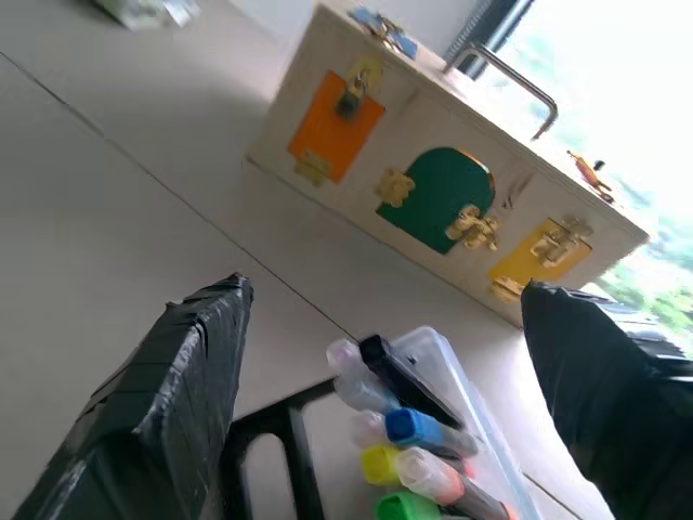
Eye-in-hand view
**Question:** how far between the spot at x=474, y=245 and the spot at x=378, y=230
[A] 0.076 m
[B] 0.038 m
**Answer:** [A]

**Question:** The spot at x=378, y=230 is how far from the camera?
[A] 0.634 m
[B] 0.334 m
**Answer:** [B]

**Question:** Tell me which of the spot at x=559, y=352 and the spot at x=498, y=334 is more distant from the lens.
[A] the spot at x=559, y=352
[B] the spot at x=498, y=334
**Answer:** [B]

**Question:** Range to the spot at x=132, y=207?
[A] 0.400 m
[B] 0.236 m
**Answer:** [B]

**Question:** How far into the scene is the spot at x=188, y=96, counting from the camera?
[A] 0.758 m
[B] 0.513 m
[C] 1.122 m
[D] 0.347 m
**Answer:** [D]

